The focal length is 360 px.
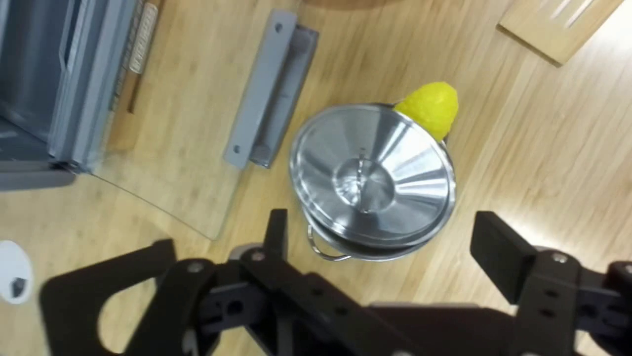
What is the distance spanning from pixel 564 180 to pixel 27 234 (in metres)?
0.664

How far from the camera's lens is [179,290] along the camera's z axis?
9.8 centimetres

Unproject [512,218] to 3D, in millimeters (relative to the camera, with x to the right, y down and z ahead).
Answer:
(160, 31, 294)

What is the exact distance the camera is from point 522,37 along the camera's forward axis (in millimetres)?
280

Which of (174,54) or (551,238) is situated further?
(174,54)

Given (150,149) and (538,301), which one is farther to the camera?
(150,149)

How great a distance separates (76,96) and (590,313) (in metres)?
0.437

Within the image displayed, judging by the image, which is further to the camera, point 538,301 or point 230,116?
point 230,116

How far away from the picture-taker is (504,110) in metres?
0.292

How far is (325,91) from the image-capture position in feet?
1.157

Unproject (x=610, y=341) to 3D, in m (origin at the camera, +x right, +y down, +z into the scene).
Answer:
(0.091, 0.050, 0.112)

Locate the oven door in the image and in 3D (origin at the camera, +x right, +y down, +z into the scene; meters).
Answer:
(182,129), at (-0.152, -0.058, 0.417)

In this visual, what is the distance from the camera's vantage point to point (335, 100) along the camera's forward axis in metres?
0.349

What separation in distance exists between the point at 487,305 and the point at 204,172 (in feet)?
1.021

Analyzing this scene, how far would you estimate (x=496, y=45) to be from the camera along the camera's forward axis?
0.951ft

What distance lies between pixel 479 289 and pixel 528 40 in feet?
0.667

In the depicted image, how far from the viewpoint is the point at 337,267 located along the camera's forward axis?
35.6 cm

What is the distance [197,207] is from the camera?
1.370 feet
